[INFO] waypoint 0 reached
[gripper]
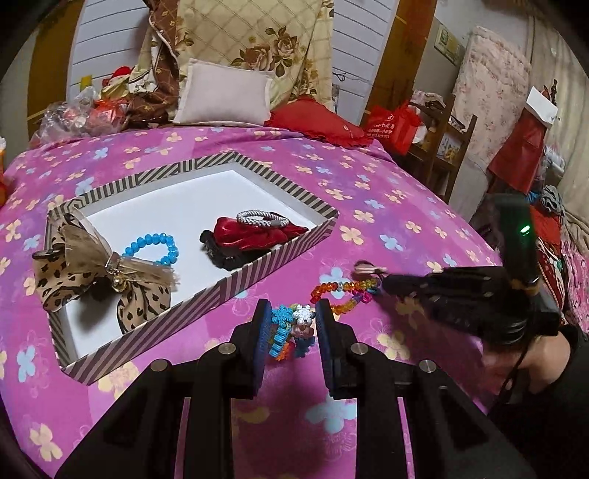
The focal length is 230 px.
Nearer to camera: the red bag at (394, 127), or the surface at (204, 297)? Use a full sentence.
From the camera's viewpoint, the closer of the red bag at (394, 127) and the surface at (204, 297) is the surface at (204, 297).

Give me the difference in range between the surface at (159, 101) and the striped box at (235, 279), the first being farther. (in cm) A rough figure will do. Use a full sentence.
Seen from the camera, the surface at (159, 101) lies further off than the striped box at (235, 279) by about 44 centimetres.

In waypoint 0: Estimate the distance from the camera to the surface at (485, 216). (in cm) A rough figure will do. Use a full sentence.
From where the picture was taken, the surface at (485, 216) is about 138 centimetres away.

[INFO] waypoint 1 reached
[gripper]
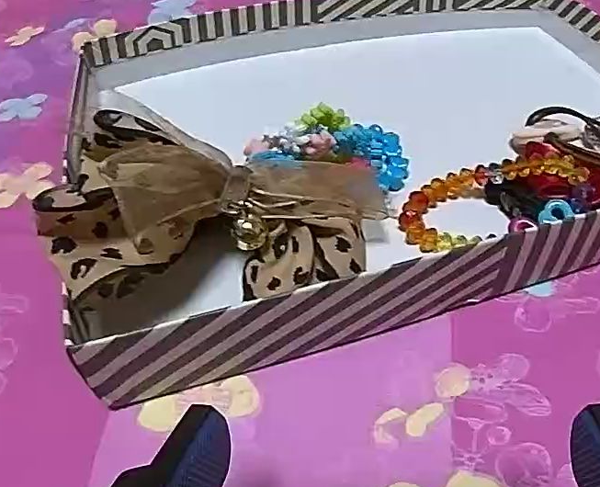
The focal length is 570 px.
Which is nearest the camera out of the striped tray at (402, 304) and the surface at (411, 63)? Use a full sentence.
Weighing the striped tray at (402, 304) against the surface at (411, 63) for camera distance, the nearer is the striped tray at (402, 304).

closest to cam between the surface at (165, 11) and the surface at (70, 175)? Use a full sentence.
Weighing the surface at (165, 11) against the surface at (70, 175) for camera distance, the nearer is the surface at (70, 175).

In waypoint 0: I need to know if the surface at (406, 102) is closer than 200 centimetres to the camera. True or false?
True

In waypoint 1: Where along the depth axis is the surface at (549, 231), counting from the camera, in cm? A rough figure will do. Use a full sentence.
Measured from the camera, the surface at (549, 231) is 18 centimetres away.

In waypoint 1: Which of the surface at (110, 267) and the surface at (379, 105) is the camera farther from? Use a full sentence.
Seen from the camera, of the surface at (110, 267) and the surface at (379, 105) the further one is the surface at (379, 105).

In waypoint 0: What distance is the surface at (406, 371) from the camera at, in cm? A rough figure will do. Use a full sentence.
Relative to the camera, the surface at (406, 371) sits at a depth of 7 centimetres.

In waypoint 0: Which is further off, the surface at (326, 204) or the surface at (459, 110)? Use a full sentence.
Checking the surface at (326, 204) against the surface at (459, 110), the farther from the camera turns out to be the surface at (459, 110).

